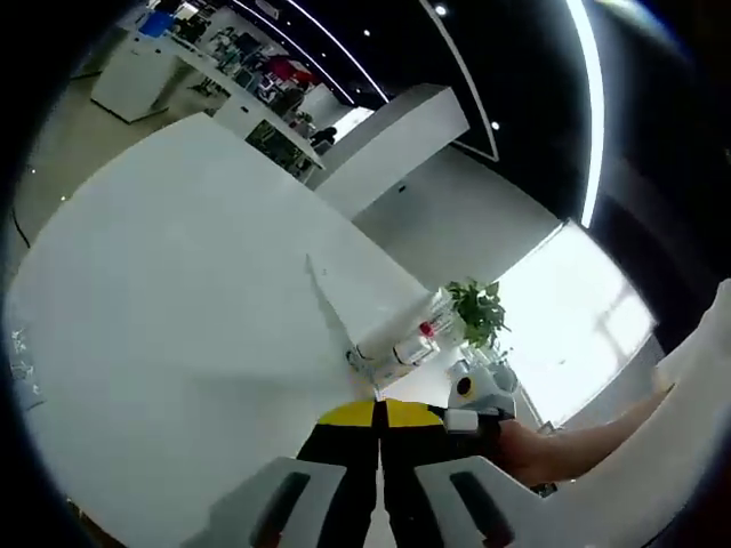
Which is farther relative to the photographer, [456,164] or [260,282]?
[456,164]

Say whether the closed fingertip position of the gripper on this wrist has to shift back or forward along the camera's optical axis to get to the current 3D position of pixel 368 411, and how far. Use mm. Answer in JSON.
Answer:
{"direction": "back", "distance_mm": 27}

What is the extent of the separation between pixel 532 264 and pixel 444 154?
2.345 m

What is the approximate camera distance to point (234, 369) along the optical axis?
19.5 centimetres

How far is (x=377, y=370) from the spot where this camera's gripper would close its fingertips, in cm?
20.9

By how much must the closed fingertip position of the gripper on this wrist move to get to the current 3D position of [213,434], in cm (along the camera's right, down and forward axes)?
(-12.6, 6.4, 0.8)

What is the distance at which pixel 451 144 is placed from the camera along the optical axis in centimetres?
342.9

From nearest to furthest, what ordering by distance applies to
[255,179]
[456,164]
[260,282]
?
[260,282], [255,179], [456,164]

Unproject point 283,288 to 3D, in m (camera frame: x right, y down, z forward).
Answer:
(-0.144, -0.002, 0.357)

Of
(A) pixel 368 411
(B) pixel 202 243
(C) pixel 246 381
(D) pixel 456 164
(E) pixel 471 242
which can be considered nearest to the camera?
(A) pixel 368 411

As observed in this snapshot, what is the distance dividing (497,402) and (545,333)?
2.450 meters

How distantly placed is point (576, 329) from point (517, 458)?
8.372 ft

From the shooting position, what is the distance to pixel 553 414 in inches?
66.05

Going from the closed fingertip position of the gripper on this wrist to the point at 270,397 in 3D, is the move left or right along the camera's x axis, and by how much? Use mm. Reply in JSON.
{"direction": "left", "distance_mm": 104}

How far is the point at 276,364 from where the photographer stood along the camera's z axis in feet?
0.809

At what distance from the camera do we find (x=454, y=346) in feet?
3.612

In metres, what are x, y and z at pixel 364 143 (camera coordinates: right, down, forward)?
(-0.127, -1.625, 2.322)

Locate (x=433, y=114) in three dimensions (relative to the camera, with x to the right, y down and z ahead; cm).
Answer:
(66.8, -205.2, 222.5)

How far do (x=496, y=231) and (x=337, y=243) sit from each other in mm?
2531

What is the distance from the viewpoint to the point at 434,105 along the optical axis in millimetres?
2135

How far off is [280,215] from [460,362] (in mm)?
770

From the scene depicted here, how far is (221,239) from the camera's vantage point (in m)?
0.293

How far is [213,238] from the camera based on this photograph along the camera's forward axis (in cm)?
27.8

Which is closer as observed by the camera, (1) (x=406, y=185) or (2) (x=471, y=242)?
(2) (x=471, y=242)

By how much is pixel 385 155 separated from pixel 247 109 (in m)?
1.633

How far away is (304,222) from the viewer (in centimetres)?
62.6

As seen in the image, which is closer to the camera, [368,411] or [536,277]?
[368,411]
